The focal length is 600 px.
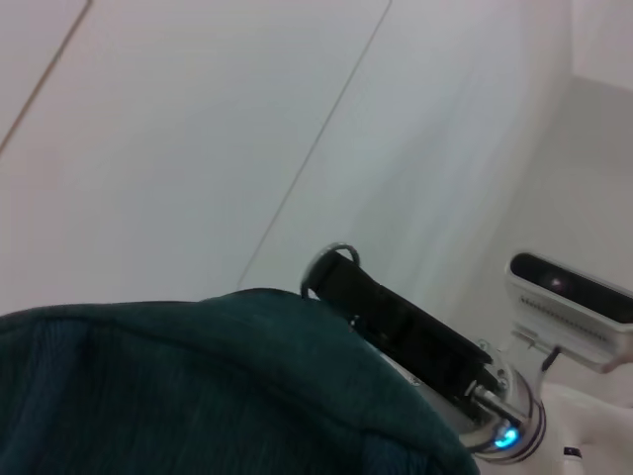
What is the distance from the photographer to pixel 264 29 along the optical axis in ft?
2.043

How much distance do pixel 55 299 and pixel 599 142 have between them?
160.8 cm

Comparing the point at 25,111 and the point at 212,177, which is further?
the point at 212,177

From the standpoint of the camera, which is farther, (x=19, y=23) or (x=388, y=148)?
(x=388, y=148)

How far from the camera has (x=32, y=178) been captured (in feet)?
1.571

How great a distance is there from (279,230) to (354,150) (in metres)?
0.175

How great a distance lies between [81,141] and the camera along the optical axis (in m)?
0.502

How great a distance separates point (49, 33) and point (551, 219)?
1545 millimetres

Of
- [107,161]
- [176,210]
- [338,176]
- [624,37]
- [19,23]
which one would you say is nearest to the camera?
[19,23]

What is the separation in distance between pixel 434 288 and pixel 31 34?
1188 mm

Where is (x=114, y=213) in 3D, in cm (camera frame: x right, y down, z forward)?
(-18.1, -2.5, 56.1)

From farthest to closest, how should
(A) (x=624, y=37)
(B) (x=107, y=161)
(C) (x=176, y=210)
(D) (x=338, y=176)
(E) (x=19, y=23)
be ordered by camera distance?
1. (A) (x=624, y=37)
2. (D) (x=338, y=176)
3. (C) (x=176, y=210)
4. (B) (x=107, y=161)
5. (E) (x=19, y=23)

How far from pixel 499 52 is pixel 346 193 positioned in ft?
1.647

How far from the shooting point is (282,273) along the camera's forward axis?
2.813 feet

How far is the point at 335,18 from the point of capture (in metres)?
0.711

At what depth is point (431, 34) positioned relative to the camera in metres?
0.916

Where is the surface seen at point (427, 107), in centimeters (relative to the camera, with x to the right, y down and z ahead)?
(19.7, -22.4, 101.6)

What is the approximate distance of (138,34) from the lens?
1.654 feet

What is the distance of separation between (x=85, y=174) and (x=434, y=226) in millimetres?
904

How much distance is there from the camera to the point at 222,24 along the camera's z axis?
0.574m

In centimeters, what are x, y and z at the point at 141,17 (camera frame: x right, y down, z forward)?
(-13.8, -18.3, 49.9)

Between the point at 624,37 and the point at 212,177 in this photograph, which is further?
the point at 624,37

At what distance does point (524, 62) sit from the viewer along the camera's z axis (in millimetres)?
1330
